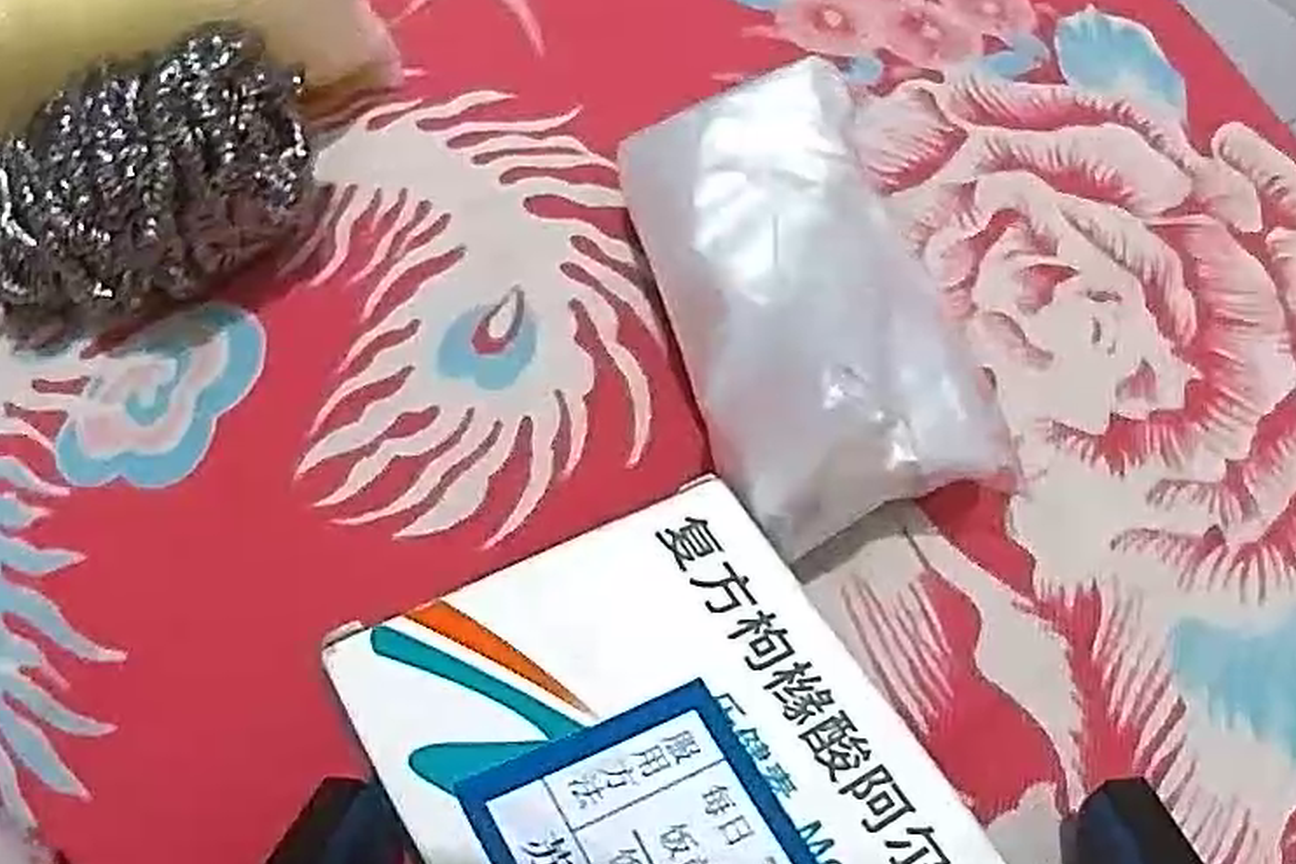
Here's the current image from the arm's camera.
**Question:** What width must the gripper clear to close on the white plastic wrapper at pixel (x=841, y=390)? I need it in meters. Round it.
**Answer:** 0.03 m or so.

